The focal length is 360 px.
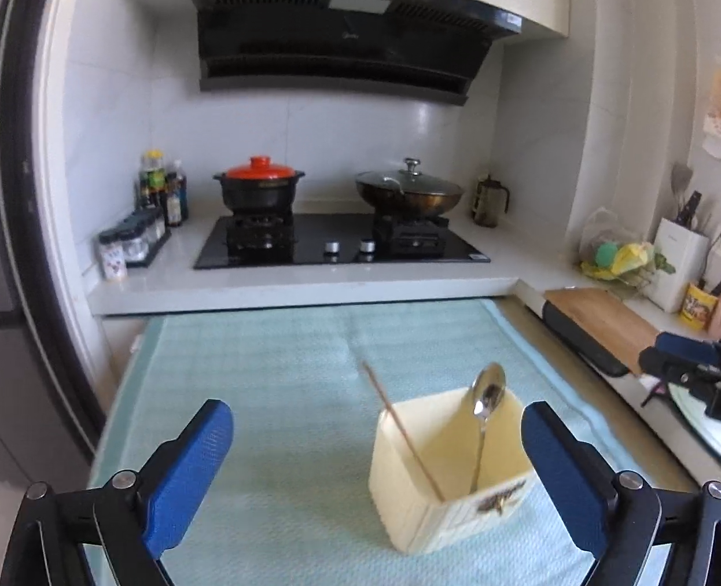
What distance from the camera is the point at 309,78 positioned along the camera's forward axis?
94.3 cm

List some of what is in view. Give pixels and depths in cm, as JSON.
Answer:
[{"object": "red-lidded pot", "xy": [260, 190], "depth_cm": 84.2}, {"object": "green mat", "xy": [274, 383], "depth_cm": 53.9}, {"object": "metal spoon", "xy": [485, 418], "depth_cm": 37.5}, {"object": "wooden chopstick", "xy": [404, 432], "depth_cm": 34.3}, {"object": "black stove", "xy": [338, 244], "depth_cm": 85.2}, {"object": "wok", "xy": [410, 192], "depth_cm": 86.4}]

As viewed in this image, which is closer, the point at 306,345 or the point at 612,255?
the point at 306,345

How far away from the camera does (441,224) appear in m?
1.007

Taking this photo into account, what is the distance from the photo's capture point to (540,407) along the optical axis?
100mm

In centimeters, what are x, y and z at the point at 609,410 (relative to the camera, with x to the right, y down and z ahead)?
(44.4, 20.8, 50.2)

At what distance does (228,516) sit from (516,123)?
134.8 cm

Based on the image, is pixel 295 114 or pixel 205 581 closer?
pixel 205 581

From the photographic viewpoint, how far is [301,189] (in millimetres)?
1196

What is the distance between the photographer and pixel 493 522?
0.321 m

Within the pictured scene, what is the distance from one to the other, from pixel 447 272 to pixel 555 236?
43.3cm

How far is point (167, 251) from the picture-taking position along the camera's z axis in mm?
844

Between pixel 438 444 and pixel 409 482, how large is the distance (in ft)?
0.411

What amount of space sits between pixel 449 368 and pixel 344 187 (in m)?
0.830

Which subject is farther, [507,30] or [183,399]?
[507,30]

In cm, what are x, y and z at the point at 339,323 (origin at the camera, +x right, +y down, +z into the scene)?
(-4.0, 6.0, 70.1)

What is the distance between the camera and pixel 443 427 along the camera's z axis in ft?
1.246

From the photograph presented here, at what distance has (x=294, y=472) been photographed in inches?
15.69
